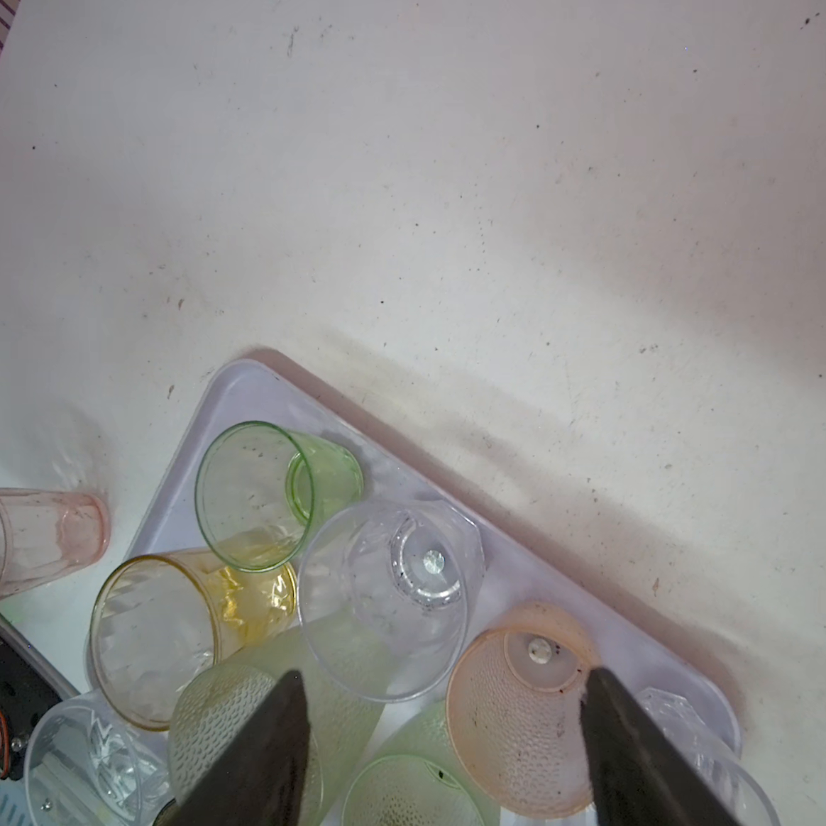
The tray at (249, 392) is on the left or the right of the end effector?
Left.
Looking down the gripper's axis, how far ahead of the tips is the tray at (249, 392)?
Approximately 10 in.
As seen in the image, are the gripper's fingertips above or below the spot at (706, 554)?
Below.
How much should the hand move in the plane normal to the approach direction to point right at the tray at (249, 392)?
6 in to the left and 2 in down.
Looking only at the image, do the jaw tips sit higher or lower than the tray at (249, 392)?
Lower.
